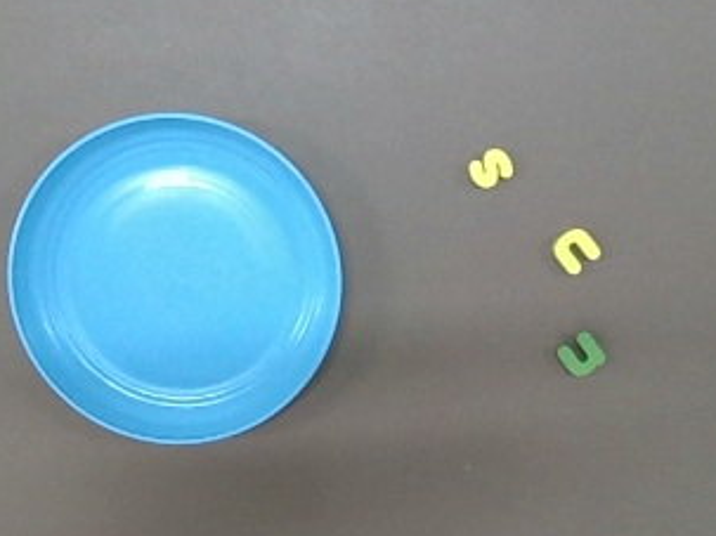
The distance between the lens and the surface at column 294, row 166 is 525 mm.
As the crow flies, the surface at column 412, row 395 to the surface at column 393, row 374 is 18 mm.
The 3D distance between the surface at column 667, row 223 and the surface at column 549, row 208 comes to 72 mm.
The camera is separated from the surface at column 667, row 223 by 565 mm.
